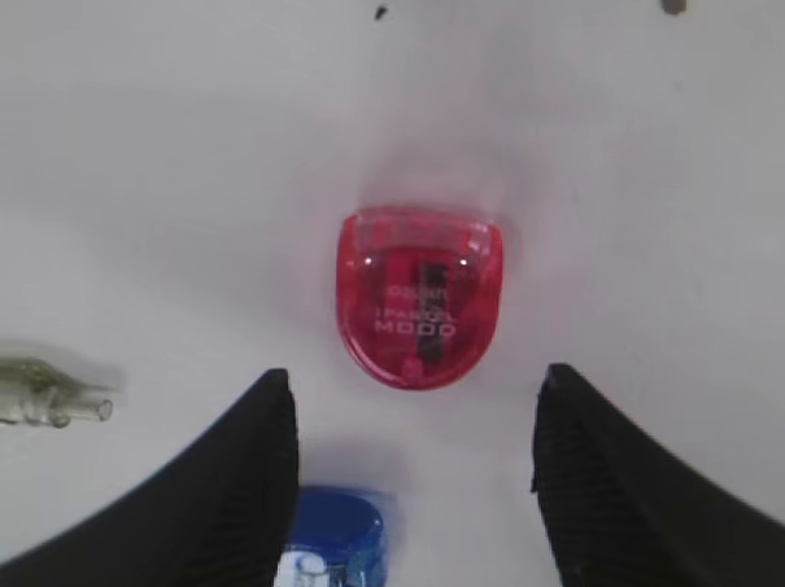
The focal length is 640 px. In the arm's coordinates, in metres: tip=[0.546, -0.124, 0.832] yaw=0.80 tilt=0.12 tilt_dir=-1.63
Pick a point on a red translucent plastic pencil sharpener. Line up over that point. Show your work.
Red translucent plastic pencil sharpener: pixel (419, 297)
Going straight down, the gripper lands at: (418, 323)
Gap right in the picture ~ 0.000 m
Gap up in the picture ~ 0.006 m
Picture right, in the arm's axes = (cos(yaw), sin(yaw)) = (cos(0.80), sin(0.80)) = (0.697, 0.717)
Picture up, in the arm's axes = (-sin(yaw), cos(yaw)) = (-0.717, 0.697)
Move = gap right * picture right + gap up * picture up = 0.000 * (0.697, 0.717) + 0.006 * (-0.717, 0.697) = (-0.004, 0.004) m
Goal = tip + move = (0.546, -0.124) + (-0.004, 0.004) = (0.542, -0.120) m
Distance to move = sqrt((-0.004)**2 + 0.004**2) = 0.006 m
Lined up before moving (within 0.02 m)? 0.006 < 0.02, so yes
